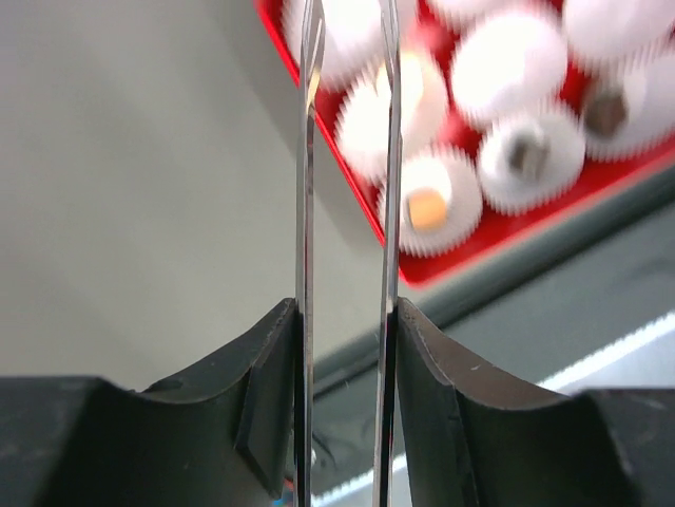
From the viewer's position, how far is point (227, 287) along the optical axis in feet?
1.082

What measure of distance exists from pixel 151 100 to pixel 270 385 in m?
0.241

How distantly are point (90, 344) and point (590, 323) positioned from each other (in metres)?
0.447

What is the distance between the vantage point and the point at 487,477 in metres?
0.056

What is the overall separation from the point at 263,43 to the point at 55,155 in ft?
0.515

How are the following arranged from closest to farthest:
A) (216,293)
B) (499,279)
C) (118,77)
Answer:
(118,77) → (216,293) → (499,279)

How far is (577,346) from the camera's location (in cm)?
39.9

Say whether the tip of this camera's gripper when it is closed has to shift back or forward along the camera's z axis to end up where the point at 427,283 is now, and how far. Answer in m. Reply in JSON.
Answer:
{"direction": "forward", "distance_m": 0.131}

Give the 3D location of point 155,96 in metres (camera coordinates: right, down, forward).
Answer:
(-0.122, -0.102, 0.265)

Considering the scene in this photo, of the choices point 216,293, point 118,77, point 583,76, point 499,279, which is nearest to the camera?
point 118,77

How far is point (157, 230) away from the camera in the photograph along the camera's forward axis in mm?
303

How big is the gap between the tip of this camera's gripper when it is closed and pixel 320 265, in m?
0.185

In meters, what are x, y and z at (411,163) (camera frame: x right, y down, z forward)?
(0.047, -0.062, 0.279)

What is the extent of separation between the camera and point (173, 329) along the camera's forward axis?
13.34 inches

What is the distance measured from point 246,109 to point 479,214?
0.180 metres

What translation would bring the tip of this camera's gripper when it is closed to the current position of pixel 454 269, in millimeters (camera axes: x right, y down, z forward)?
(74, -9, 130)

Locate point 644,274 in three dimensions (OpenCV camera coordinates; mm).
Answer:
(277, 18, 374)

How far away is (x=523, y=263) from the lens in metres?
0.368

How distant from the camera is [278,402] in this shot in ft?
0.346

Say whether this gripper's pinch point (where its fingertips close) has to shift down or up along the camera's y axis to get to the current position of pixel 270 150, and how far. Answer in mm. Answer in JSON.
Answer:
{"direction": "up", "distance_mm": 92}

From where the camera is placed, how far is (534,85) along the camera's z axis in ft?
0.897

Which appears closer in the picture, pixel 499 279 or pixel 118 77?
pixel 118 77

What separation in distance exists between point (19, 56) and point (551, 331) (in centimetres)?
45.9

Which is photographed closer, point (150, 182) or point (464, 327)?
point (150, 182)

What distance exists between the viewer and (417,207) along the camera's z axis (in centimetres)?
30.8

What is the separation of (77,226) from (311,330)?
0.641 ft

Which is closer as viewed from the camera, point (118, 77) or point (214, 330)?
point (118, 77)
